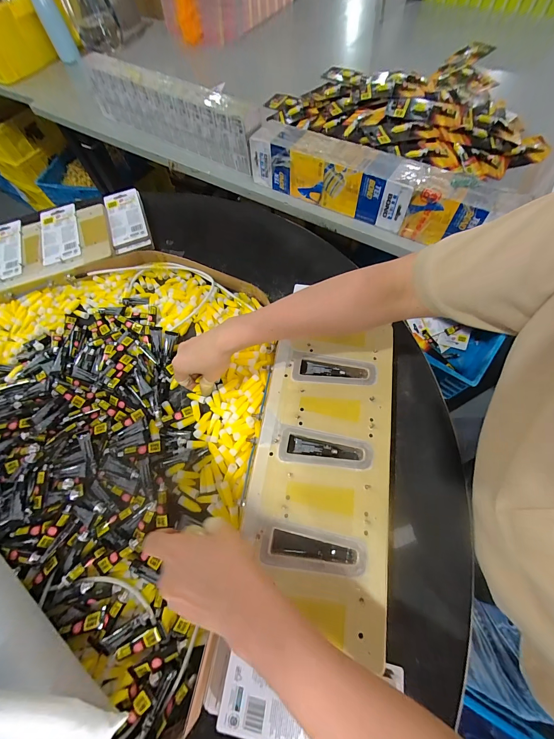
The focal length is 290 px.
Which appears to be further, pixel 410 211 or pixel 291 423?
pixel 410 211

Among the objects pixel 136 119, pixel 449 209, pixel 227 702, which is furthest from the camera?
pixel 136 119

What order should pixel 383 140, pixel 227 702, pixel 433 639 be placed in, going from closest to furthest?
pixel 227 702 → pixel 433 639 → pixel 383 140

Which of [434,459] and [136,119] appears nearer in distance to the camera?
[434,459]

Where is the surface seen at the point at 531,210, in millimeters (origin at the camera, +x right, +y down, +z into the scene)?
(188, -117, 216)

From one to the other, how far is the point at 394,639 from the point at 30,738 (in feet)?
1.10

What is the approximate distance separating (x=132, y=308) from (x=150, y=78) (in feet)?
1.89

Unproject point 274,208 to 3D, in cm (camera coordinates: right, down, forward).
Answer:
(-0.6, -36.8, 67.1)

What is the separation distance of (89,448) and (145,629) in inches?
8.78

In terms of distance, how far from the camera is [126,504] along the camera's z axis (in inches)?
15.37

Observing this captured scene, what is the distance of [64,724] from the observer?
0.24 meters

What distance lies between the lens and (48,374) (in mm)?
465

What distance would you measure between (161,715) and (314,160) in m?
0.82

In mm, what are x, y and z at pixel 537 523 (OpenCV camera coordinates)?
(174, 103, 196)

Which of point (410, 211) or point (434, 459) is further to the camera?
point (410, 211)

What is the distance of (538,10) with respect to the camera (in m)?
1.15

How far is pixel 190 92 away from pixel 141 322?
53.0 cm

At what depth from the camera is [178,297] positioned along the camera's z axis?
1.729ft

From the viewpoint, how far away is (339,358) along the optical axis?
0.42 m

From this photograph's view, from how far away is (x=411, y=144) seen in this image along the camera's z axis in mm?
669

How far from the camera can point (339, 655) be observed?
0.659 feet

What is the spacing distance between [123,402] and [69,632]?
0.870 ft

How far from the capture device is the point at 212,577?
23.1cm
